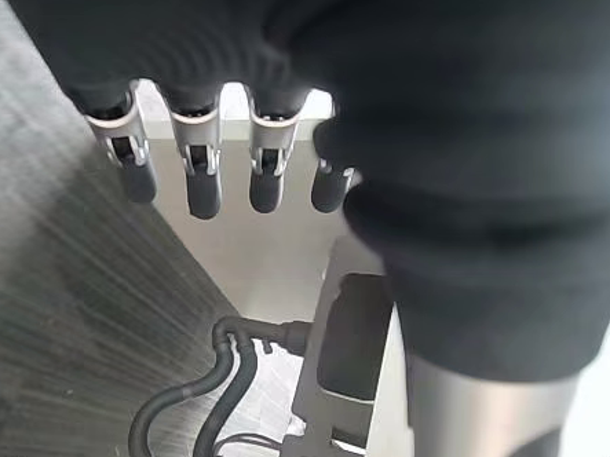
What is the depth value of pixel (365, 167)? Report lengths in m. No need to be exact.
0.06
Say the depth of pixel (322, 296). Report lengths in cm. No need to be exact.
78
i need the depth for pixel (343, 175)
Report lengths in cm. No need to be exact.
15
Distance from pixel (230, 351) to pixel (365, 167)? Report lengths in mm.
927
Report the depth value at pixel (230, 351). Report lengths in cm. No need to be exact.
93
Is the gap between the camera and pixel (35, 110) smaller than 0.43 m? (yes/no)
no
